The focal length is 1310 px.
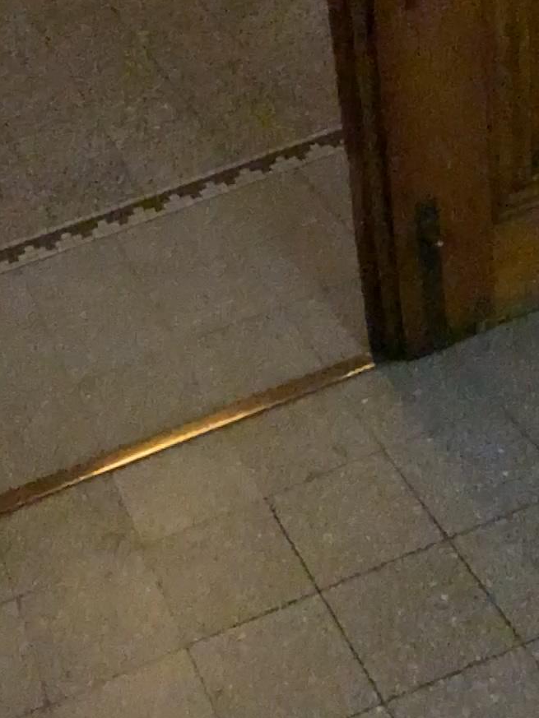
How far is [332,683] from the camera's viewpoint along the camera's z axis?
1725 mm

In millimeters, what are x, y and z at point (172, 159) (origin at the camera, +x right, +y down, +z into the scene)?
(-208, -427, 2773)

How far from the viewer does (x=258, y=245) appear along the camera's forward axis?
2.48m

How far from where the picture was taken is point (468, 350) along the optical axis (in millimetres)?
2176

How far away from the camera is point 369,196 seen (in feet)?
6.44

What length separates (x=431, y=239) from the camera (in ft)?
6.73

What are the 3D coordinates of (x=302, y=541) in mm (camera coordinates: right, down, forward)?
(47, 266, 1917)

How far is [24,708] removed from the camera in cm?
176

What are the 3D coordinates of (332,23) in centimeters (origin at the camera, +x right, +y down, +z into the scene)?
(9, -46, 176)

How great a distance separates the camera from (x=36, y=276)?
8.28ft

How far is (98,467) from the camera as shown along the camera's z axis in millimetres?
2092

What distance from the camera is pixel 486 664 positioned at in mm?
1718
